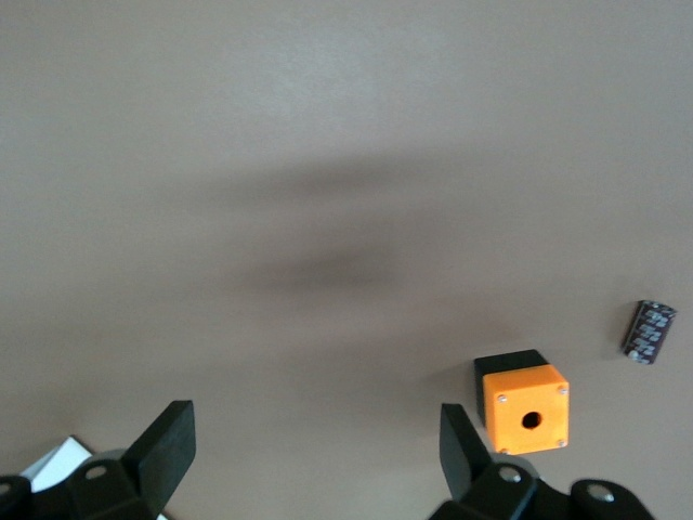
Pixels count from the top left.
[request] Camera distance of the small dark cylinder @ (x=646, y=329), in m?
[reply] around 0.427 meters
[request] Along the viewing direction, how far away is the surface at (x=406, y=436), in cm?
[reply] around 48.3 centimeters
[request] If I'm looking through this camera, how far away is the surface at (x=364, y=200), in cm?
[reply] around 39.5 centimeters
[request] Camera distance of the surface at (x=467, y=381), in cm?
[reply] around 46.3 centimeters
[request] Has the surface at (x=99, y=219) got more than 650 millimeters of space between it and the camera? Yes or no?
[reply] no
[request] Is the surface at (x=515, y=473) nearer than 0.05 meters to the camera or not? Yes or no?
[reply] no
